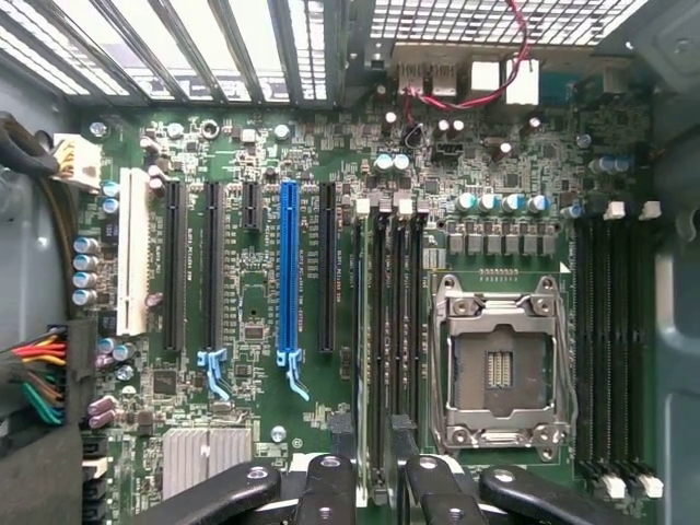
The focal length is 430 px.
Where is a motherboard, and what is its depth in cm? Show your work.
Location: (298, 270)
Edge pixels: (83, 314), (651, 307)
Size in pixels = sqrt((651 - 83)**2 + (314 - 307)**2) = 568 px
Real size ~ 31.5 cm
Distance = focal length * real size / size in pixels = 430 * 31.5 / 568 = 23.8 cm
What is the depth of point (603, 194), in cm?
24.3
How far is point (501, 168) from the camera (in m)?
0.242
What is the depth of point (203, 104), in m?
0.233
